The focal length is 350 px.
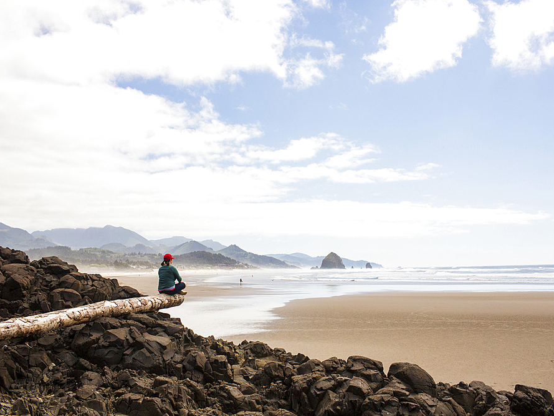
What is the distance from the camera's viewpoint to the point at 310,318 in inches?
571

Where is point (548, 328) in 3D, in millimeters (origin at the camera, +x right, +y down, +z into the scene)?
(9266, 4134, 11737)

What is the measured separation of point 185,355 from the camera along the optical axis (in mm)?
6182

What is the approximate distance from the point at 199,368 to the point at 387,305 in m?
14.4

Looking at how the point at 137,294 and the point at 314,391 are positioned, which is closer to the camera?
the point at 314,391

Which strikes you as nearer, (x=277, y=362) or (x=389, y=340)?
(x=277, y=362)

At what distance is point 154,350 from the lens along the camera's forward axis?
6113 millimetres

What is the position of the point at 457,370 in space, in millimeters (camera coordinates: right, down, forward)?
(3888, 3516, 7477)

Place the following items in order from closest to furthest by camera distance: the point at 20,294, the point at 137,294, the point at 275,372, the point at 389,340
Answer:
1. the point at 275,372
2. the point at 20,294
3. the point at 137,294
4. the point at 389,340

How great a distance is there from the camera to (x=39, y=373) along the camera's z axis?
549 cm

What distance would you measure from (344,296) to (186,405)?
19856mm

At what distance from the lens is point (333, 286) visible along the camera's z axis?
35.4 meters

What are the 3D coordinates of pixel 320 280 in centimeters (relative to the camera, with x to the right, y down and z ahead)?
(608, 1015, 4850)

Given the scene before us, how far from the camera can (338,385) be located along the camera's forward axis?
518 centimetres

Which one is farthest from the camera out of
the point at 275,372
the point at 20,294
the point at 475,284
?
the point at 475,284

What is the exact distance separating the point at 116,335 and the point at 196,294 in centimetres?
2014

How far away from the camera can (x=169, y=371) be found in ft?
19.2

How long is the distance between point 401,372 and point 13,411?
527 centimetres

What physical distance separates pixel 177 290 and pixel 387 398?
19.6 feet

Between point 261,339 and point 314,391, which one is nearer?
point 314,391

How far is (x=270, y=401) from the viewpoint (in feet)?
17.5

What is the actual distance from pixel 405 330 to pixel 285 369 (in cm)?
749

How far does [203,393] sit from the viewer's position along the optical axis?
5.31 m
